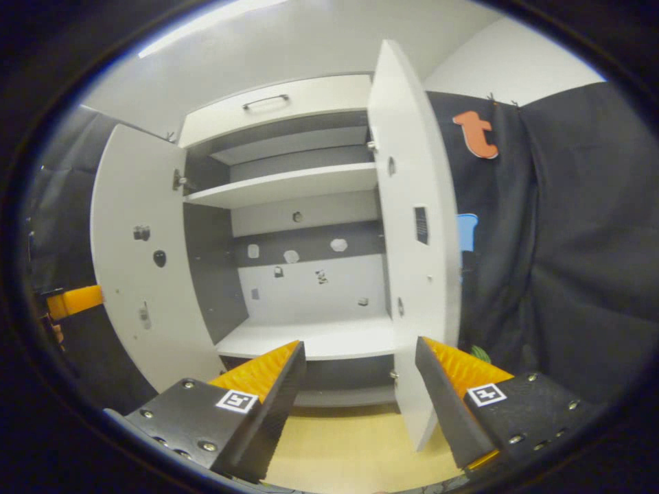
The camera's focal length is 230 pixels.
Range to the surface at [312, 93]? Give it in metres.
Relative to the camera, the surface at [312, 93] sits at a depth of 0.352 metres.
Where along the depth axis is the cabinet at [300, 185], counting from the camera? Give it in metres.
From the viewpoint of this photo, the cabinet at [300, 185] is 0.482 metres away.
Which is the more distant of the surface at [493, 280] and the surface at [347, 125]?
Out of the surface at [493, 280] and the surface at [347, 125], the one further from the camera is the surface at [493, 280].
